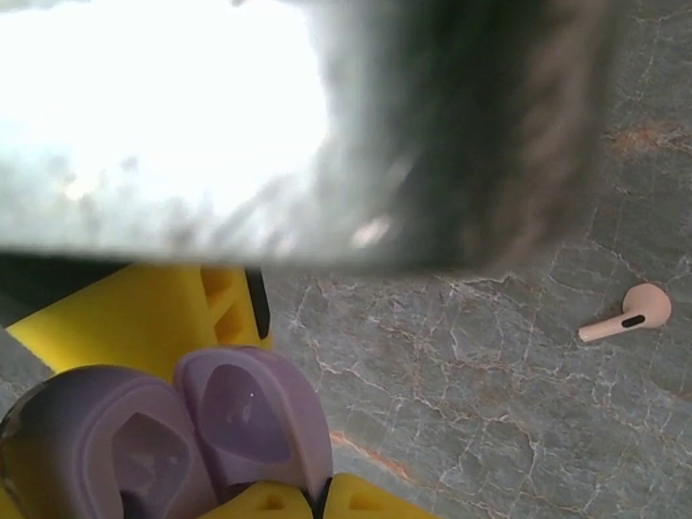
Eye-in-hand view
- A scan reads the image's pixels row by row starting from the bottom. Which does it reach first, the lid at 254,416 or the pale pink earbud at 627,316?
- The lid.
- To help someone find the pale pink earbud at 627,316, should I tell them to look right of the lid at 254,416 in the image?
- Yes.
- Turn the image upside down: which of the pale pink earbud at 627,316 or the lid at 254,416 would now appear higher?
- The lid.
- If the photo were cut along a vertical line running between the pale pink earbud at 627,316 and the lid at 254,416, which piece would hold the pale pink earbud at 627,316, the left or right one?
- Right.
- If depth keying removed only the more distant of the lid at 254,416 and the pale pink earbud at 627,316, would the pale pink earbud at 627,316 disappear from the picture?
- Yes.
